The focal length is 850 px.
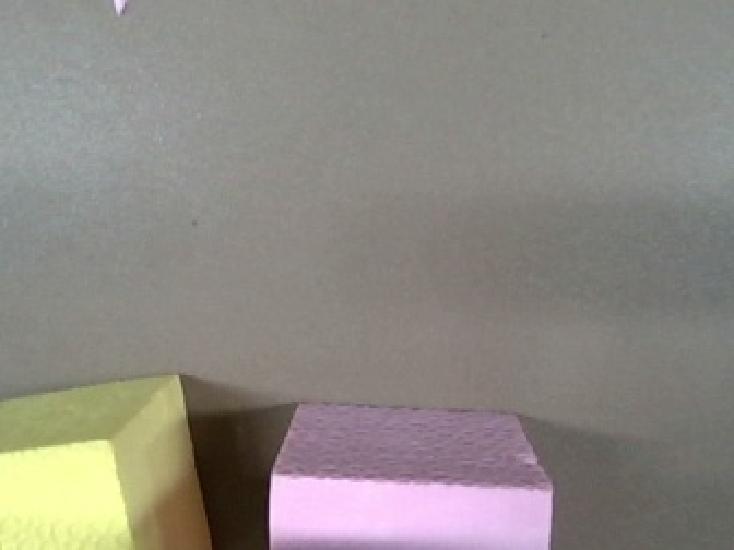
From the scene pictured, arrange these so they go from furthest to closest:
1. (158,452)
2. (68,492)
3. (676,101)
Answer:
(676,101), (158,452), (68,492)

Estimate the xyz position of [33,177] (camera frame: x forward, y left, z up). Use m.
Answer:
(0.232, 0.092, 0.027)

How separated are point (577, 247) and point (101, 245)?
0.13m

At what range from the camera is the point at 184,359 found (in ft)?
0.77

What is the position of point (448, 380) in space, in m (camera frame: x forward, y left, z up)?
(0.234, -0.022, -0.030)

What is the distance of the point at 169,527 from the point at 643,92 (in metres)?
0.16

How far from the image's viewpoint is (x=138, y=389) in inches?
8.67

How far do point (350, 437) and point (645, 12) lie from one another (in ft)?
0.43

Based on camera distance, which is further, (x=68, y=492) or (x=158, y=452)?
(x=158, y=452)

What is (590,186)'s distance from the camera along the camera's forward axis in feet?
0.75

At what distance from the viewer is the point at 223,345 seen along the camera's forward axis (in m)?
0.23

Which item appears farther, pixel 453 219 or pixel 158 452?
pixel 453 219

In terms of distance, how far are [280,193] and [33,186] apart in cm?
6.9

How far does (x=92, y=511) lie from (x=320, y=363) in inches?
3.13

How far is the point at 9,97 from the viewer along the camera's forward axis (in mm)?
230

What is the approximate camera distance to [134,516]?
0.586 ft

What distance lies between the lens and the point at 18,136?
0.757 ft

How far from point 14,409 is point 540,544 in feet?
0.47

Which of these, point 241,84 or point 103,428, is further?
point 241,84

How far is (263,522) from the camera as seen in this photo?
23.9cm

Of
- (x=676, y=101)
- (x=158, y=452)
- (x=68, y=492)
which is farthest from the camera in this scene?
(x=676, y=101)

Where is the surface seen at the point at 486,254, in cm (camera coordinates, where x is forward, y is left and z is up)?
(23.0, -3.1, 0.5)

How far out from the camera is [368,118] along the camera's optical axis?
228 mm
